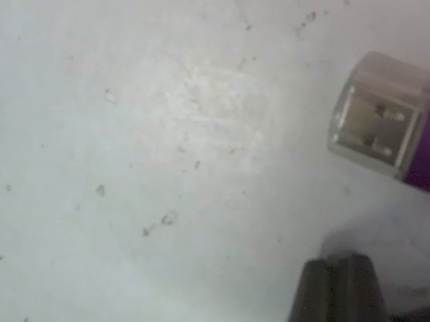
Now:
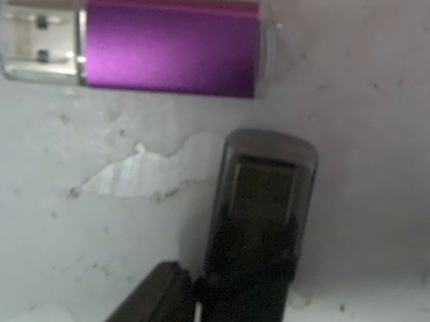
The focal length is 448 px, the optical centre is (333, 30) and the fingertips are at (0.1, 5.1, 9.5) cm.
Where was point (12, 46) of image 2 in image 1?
[346, 123]
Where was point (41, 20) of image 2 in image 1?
[379, 109]
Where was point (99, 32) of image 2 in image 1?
out of view
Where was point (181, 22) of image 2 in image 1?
out of view
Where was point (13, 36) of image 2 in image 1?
[349, 115]
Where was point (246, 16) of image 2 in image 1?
out of view
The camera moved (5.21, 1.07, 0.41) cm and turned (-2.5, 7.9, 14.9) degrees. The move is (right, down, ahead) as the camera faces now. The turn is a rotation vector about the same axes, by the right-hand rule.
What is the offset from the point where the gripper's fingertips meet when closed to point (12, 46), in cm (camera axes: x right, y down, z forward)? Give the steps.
In image 1: (346, 123)
Lens distortion: small
Corrected for the turn = (346, 123) rotated by (2.5, -7.9, -14.9) degrees = (306, 105)
Disparity in x = 306 - 12 = 294 px
Pixels from centre = 306 - 333 = -27 px
Depth = (focal length × move right - pixels from centre × move ahead) / disparity = (448 × 5.21 - (-27) × 0.41) / 294 = (2334.08 - (-11.07)) / 294 = 2345.15 / 294 = 8.0 cm
Right of the camera = (x - centre x) × depth / focal length = (12 - 333) × 8.0 / 448 = -5.7 cm
Down from the camera = (y - centre y) × depth / focal length = (46 - 30) × 8.0 / 448 = 0.3 cm
From the fingertips = (right, down, depth) - fingertips = (-5.7, 0.3, 8.0) - (0.1, 5.1, 9.5) = (-5.8, -4.8, -1.5) cm
Is that point where the fingertips would close? no
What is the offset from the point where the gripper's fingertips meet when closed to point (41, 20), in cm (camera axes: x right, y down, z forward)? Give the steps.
In image 1: (379, 109)
Lens distortion: small
Corrected for the turn = (379, 109) rotated by (2.5, -7.9, -14.9) degrees = (334, 82)
Disparity in x = 334 - 41 = 293 px
Pixels from centre = 334 - 333 = 1 px
Depth = (focal length × move right - pixels from centre × move ahead) / disparity = (448 × 5.21 - 1 × 0.41) / 293 = (2334.08 - 0.41) / 293 = 2333.67 / 293 = 8.0 cm
Right of the camera = (x - centre x) × depth / focal length = (41 - 333) × 8.0 / 448 = -5.2 cm
Down from the camera = (y - centre y) × depth / focal length = (20 - 30) × 8.0 / 448 = -0.2 cm
From the fingertips = (right, down, depth) - fingertips = (-5.2, -0.2, 8.0) - (0.1, 5.1, 9.5) = (-5.3, -5.3, -1.5) cm
Is that point where the fingertips would close? no
